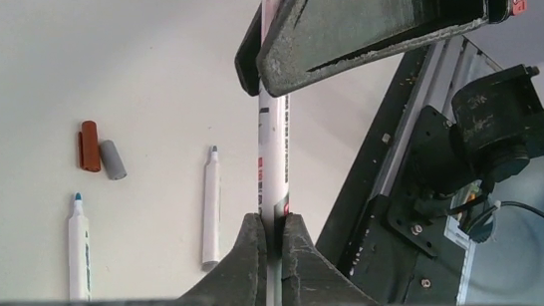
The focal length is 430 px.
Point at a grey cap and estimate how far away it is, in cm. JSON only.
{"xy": [111, 160], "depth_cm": 33.2}
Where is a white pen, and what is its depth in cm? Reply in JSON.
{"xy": [79, 222], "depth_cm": 30.0}
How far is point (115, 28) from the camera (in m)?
0.393
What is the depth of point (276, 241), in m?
0.113
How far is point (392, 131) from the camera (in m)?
0.510
